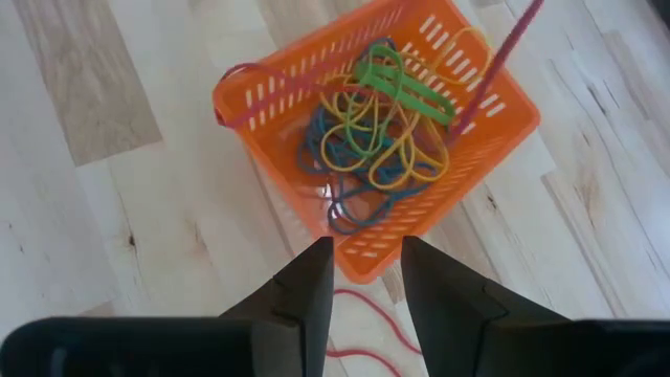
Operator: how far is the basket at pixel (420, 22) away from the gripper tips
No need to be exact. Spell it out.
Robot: seventeen centimetres
